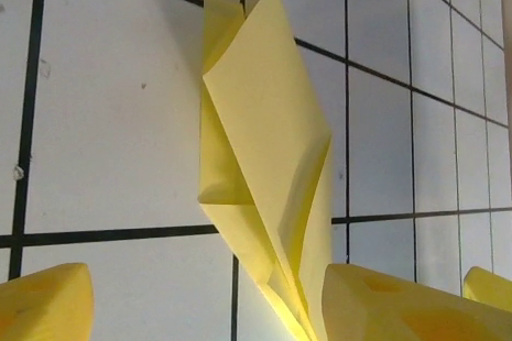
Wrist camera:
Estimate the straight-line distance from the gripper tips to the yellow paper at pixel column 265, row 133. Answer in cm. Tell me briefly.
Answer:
12.2 cm, roughly.
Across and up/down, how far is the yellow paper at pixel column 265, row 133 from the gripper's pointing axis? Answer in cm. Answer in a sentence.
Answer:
Shift 3.0 cm right and 2.4 cm down.
